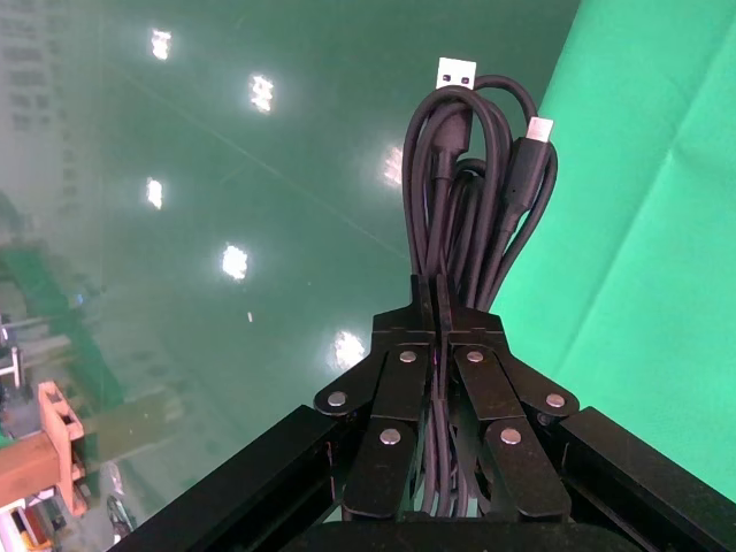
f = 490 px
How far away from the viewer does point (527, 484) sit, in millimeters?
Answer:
It's 77 mm away.
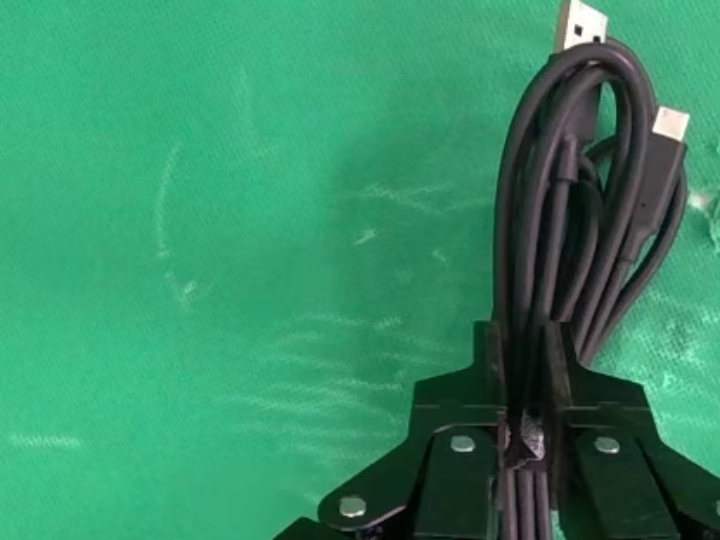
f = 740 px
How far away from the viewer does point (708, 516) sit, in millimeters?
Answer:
It's 94 mm away.
